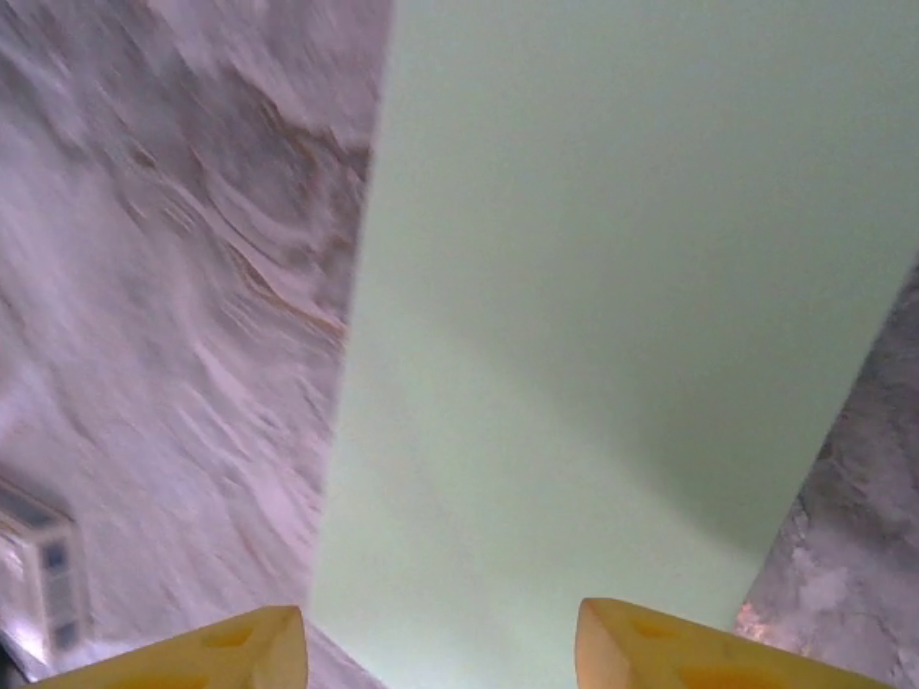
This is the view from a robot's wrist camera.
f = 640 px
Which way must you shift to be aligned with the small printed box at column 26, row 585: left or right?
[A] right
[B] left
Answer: B
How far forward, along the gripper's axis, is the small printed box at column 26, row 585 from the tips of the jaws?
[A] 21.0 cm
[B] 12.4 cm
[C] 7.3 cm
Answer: B
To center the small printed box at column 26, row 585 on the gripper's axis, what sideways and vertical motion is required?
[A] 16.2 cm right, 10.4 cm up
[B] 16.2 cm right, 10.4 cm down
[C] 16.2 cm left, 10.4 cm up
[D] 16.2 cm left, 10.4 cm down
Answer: D
